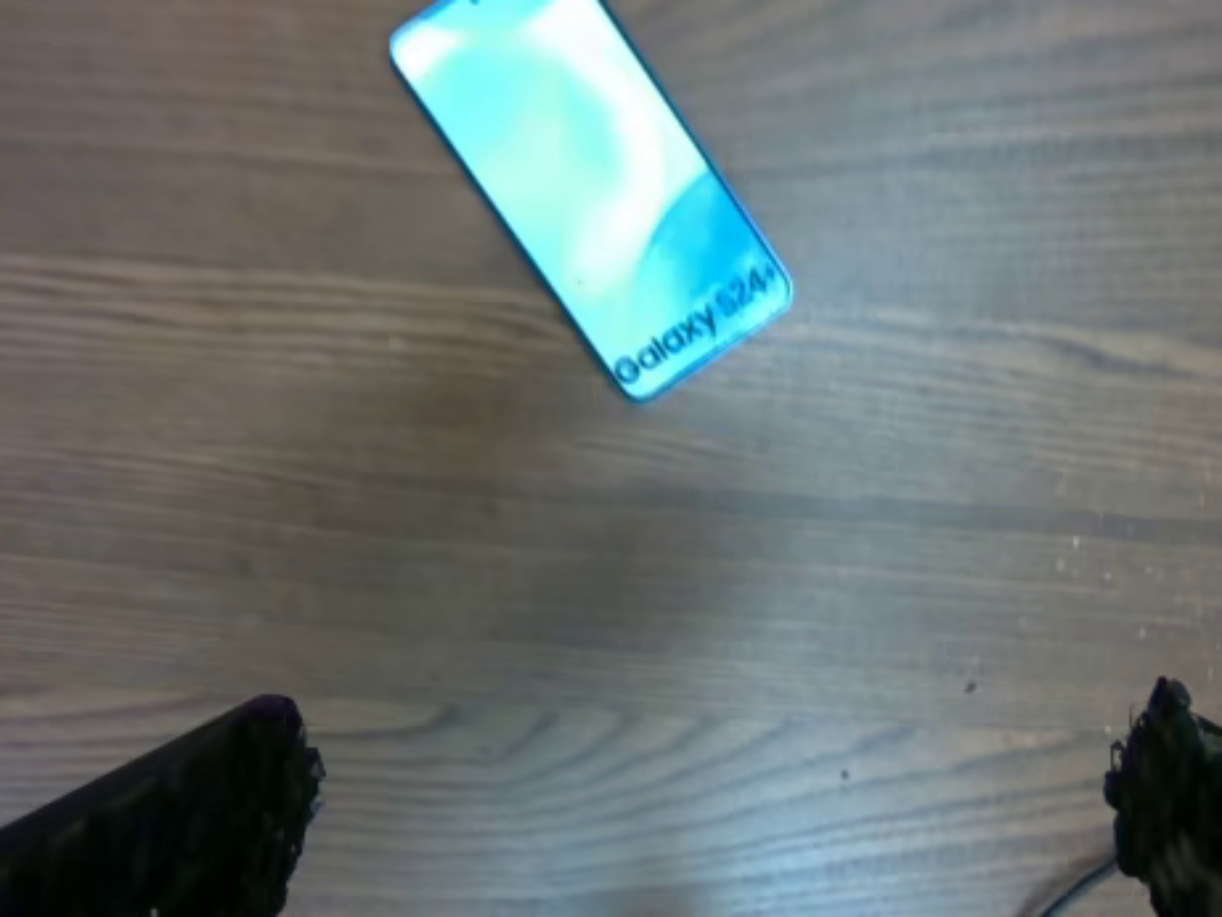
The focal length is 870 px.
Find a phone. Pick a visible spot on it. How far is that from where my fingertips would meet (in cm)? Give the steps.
Where the fingertips would meet: pixel (723, 746), depth ~ 9.5 cm
Phone: pixel (544, 99), depth ~ 30.6 cm
Forward = object depth - fingertip depth = 30.6 - 9.5 = 21.1 cm
Right of the fingertips ~ -6.6 cm
Down from the fingertips ~ -15.5 cm
Distance = sqrt(forward**2 + right**2 + down**2) = sqrt(21.1**2 + (-6.6)**2 + (-15.5)**2) = 27.0 cm
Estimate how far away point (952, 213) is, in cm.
32.7
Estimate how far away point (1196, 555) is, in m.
0.346
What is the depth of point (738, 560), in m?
0.335
